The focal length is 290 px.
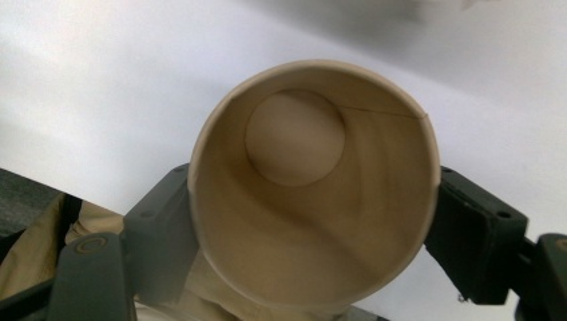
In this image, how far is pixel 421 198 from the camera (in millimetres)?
78

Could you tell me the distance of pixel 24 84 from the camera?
228mm

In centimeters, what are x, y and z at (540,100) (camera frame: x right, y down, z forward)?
(19.2, -4.4, 21.5)

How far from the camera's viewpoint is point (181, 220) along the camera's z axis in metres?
0.072

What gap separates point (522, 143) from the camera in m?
0.225

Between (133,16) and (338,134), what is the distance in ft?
0.579

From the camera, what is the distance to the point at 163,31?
0.695ft

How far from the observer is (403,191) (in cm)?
8.6

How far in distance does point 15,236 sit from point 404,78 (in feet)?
2.041

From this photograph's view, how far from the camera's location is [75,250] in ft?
0.199

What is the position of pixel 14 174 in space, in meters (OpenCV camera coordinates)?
(-0.968, 0.052, 1.039)

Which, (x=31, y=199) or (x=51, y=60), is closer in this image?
(x=51, y=60)

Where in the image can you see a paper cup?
[314, 194]

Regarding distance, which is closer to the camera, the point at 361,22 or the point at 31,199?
the point at 361,22

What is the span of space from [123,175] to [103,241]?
21.1 centimetres

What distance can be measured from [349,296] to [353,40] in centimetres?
18.2

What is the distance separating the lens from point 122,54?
0.717 feet

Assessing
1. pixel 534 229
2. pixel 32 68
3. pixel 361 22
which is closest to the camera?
pixel 361 22
